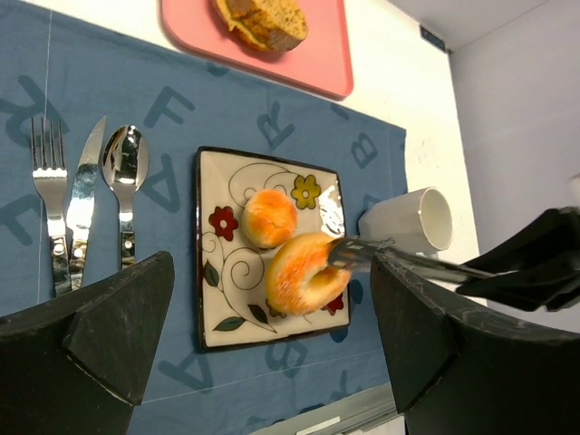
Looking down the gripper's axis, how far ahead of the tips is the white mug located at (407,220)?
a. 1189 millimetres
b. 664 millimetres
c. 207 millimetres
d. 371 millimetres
c.

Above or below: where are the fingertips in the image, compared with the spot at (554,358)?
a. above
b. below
a.

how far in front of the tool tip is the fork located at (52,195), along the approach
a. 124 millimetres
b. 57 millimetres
a.

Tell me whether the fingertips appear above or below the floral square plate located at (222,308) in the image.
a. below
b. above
b.

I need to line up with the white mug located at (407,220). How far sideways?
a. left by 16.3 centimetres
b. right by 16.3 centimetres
b.

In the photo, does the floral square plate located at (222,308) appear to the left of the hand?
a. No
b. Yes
b.

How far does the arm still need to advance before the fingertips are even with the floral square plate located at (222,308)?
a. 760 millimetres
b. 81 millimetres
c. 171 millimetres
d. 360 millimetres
b.

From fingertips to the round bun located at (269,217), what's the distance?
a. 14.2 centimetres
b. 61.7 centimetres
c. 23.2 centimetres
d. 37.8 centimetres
c.

